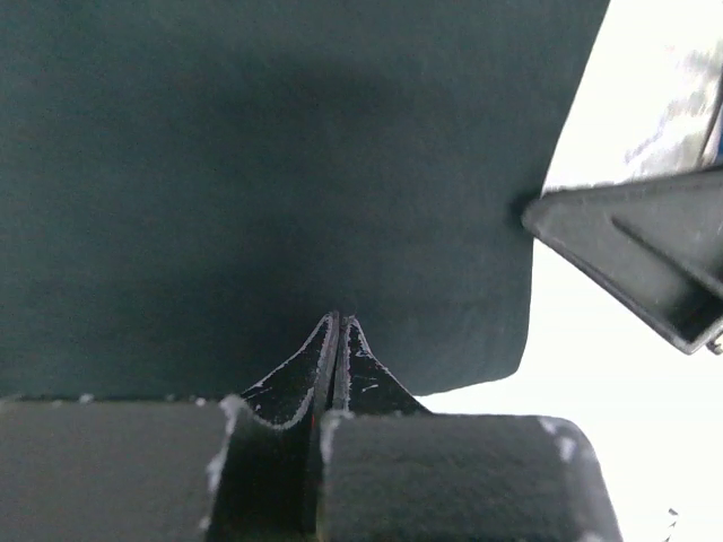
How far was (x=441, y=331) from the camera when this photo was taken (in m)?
0.20

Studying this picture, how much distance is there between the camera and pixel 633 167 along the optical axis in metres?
0.29

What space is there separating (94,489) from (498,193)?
7.41 inches

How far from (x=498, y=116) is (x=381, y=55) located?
5.9 centimetres

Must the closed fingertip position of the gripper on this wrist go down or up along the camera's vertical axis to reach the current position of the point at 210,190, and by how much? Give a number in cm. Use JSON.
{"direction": "up", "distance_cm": 4.4}

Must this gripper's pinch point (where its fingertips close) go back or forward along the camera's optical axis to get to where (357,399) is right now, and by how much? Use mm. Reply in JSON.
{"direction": "back", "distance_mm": 69}

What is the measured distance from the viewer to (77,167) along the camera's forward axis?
0.395 feet

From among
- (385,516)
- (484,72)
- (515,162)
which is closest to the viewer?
(385,516)

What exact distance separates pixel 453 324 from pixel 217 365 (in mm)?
102

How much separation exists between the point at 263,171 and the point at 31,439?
120 millimetres

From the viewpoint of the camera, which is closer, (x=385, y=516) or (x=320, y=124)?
(x=385, y=516)

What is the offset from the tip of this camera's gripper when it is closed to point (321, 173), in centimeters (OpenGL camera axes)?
(-0.7, 5.2, -0.3)

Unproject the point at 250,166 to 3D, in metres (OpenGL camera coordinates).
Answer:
(-0.035, 0.034, -0.141)

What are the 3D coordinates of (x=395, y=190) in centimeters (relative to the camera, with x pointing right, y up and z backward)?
(1.4, 3.2, -16.8)

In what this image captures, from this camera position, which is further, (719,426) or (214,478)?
(719,426)

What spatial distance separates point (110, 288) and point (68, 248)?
0.051 feet

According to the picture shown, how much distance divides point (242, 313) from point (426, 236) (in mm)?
78

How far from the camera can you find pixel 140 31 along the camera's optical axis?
120mm

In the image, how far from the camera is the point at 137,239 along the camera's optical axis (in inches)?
5.15

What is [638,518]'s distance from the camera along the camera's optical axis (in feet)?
1.82

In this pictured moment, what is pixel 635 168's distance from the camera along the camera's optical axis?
0.29m

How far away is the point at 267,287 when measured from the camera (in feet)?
0.50

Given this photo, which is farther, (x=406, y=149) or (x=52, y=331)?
(x=406, y=149)

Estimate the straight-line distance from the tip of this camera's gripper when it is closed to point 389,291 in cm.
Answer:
3.4

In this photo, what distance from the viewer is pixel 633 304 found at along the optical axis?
0.554 feet

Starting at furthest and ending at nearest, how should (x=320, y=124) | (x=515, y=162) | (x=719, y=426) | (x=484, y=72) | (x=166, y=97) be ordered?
(x=719, y=426), (x=515, y=162), (x=484, y=72), (x=320, y=124), (x=166, y=97)

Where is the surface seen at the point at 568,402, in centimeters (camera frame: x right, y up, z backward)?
(16.8, -10.4, -35.3)
